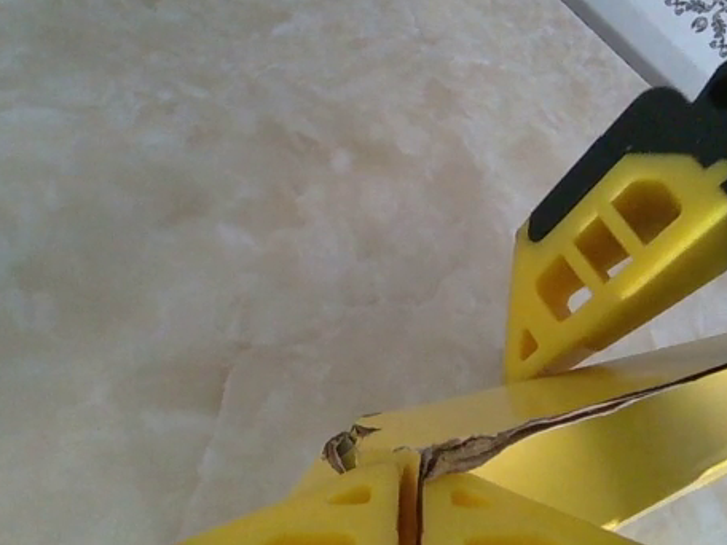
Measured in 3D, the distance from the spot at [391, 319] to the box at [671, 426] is 16.9cm.
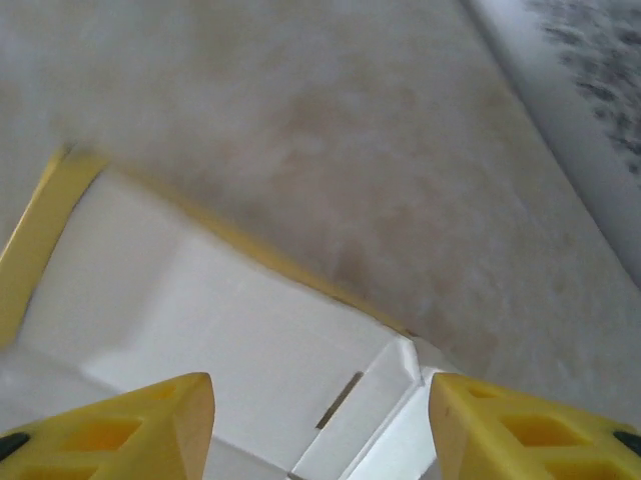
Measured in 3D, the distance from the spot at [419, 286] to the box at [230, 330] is 15.3cm.
